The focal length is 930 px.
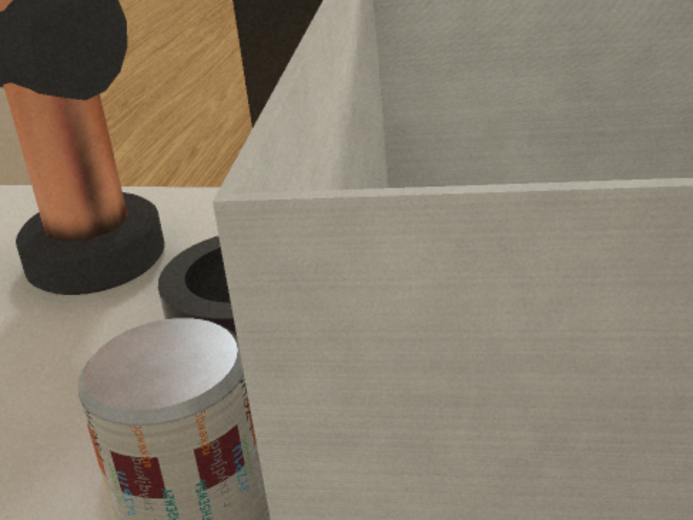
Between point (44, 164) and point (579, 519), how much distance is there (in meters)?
0.46

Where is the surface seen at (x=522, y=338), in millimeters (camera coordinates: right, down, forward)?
(53, 24, 284)

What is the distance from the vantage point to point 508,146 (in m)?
0.68

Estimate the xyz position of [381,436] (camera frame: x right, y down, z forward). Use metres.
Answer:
(0.011, 0.059, 0.311)

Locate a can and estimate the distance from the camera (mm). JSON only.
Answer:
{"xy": [178, 456], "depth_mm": 378}

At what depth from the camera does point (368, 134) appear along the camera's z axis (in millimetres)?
594

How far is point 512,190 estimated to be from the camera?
0.26 meters

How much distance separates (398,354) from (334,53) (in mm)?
221

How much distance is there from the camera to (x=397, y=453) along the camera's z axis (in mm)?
314

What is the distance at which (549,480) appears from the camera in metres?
0.31

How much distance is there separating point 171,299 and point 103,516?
14.0 centimetres

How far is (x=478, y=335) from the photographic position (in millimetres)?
286

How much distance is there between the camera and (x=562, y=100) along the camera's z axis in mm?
653

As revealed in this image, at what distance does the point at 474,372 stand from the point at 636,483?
0.07m

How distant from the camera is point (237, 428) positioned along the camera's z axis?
1.283 feet
